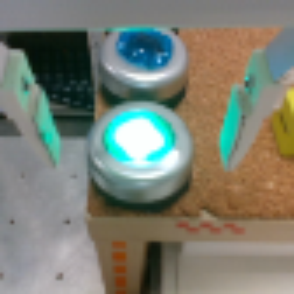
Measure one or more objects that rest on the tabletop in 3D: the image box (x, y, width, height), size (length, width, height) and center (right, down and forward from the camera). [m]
round silver push light: [88, 102, 104, 108], [0.064, 0.063, 0.040], [-0.005, 0.008, 0.240] m

